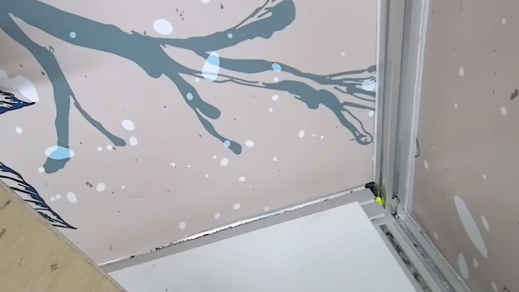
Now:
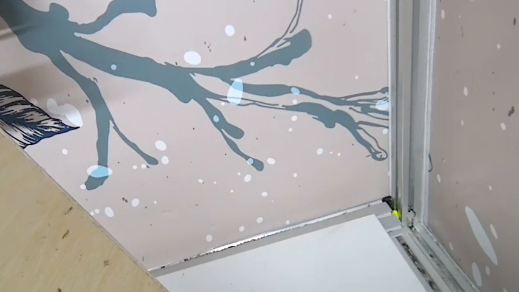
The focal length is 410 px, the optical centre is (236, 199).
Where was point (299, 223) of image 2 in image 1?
[278, 210]
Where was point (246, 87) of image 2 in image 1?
[223, 62]
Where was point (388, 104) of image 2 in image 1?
[375, 84]
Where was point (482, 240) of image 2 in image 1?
[471, 231]
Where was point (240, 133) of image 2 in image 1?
[217, 113]
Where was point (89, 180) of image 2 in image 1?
[48, 163]
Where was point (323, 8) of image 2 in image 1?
out of view
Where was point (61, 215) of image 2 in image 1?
out of view
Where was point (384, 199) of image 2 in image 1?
[368, 185]
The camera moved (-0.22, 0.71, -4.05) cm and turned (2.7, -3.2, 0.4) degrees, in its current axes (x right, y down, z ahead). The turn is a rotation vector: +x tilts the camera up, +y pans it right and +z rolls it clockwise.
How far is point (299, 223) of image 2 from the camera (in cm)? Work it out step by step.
Match in image 1: (278, 210)
Lens distortion: small
With the camera's turn undone = (278, 210) rotated by (-2.7, 3.2, -0.4) degrees = (302, 229)
Parallax in y = 229 − 223 = 6 px, too small to triangulate
Depth ≈ 61.8 cm
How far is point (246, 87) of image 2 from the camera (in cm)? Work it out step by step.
Match in image 1: (223, 62)
Lens distortion: small, but non-square pixels can throw off triangulation
Depth ≈ 50.4 cm
